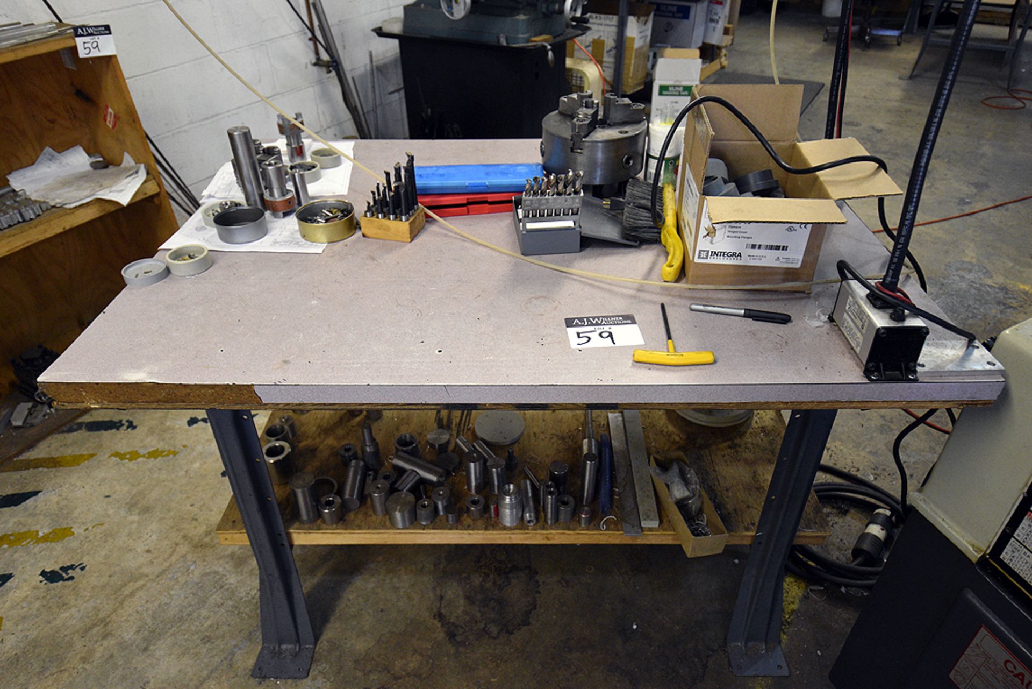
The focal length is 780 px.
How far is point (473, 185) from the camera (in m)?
1.577
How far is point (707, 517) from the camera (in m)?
1.501
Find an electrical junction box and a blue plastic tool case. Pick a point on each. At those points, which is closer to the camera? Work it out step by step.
Electrical junction box: pixel (878, 335), depth ≈ 112.1 cm
Blue plastic tool case: pixel (475, 178), depth ≈ 158.5 cm
Depths: 112.1 < 158.5
Closer to the camera: electrical junction box
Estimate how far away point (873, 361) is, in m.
1.146
